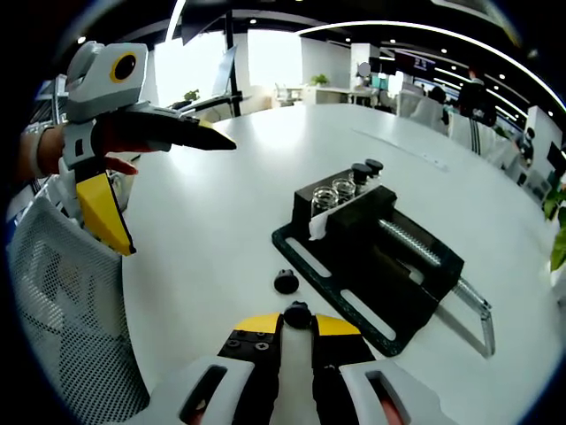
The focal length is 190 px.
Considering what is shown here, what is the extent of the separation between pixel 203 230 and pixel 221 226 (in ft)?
0.071

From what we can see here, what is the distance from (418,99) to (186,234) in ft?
7.052

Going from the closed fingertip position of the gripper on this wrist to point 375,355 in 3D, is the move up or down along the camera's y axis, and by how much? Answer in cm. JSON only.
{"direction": "down", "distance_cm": 3.1}

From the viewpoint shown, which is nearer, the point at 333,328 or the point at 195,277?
the point at 333,328

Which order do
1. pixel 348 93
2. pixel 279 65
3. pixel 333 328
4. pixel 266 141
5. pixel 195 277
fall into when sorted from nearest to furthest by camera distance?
pixel 333 328, pixel 195 277, pixel 266 141, pixel 348 93, pixel 279 65

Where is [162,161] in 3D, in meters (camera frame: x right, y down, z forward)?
(-0.336, -0.162, 0.380)

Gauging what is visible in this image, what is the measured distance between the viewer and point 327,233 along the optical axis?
0.145 m

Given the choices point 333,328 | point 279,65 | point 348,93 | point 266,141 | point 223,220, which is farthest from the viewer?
point 279,65

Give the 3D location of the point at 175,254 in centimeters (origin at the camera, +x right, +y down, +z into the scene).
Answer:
(-12.4, 3.2, 17.0)

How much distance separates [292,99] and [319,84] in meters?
0.759

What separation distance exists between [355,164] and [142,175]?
1.493ft

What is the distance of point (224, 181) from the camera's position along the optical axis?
272 mm

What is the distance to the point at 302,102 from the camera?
3623 mm

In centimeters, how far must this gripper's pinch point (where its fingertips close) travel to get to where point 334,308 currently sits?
2.9

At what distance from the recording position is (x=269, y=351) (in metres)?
0.064

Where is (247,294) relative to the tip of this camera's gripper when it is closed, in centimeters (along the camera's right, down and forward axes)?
(-4.0, -0.5, 1.6)

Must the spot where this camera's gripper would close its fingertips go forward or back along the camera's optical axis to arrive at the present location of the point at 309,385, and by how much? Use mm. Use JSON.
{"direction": "back", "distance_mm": 37}

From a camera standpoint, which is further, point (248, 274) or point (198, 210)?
point (198, 210)

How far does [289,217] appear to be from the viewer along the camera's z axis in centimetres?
20.7

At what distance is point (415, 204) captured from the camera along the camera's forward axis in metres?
0.223

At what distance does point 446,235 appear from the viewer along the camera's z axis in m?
0.178

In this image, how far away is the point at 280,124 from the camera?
1.722ft

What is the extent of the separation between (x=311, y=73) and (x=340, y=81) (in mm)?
808

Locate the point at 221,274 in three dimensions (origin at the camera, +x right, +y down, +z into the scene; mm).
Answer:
(-63, 45, 155)

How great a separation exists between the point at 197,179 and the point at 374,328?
320 mm

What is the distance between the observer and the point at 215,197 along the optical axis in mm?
241

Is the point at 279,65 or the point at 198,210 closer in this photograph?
the point at 198,210
